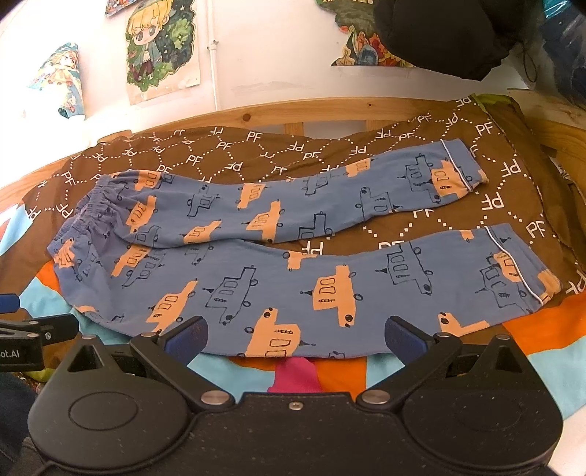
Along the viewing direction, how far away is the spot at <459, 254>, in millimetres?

Somewhere near 267 millimetres.

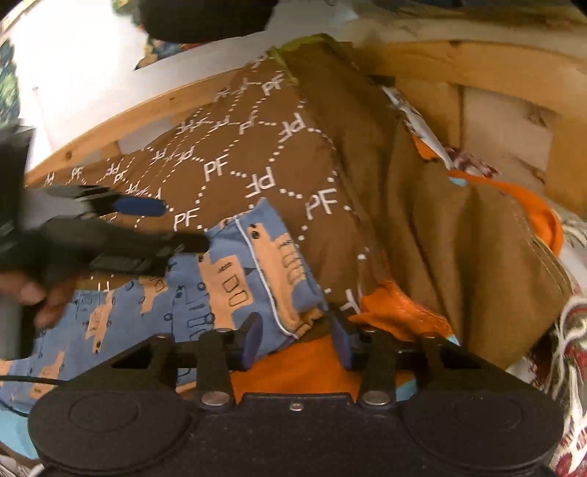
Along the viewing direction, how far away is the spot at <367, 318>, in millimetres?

Somewhere near 144 millimetres.

